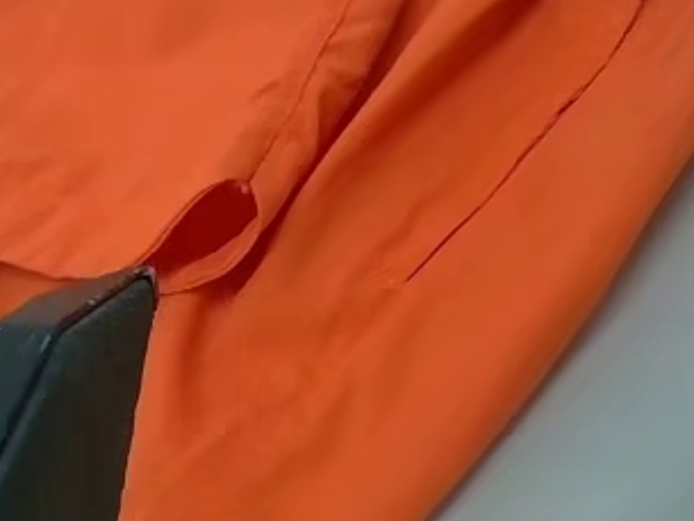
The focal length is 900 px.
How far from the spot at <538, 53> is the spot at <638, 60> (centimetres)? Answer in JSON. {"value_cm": 2.8}
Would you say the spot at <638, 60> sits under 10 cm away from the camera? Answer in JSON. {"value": false}
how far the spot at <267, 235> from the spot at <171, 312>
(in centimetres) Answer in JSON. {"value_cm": 3.3}
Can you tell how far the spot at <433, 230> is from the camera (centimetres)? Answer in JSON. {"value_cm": 23.1}
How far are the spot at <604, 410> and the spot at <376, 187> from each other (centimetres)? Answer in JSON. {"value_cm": 8.5}
